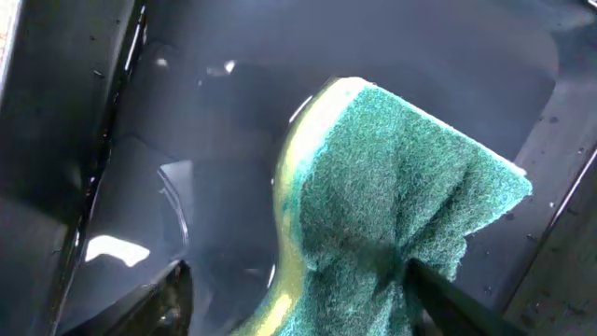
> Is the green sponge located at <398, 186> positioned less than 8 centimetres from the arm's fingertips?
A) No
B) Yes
B)
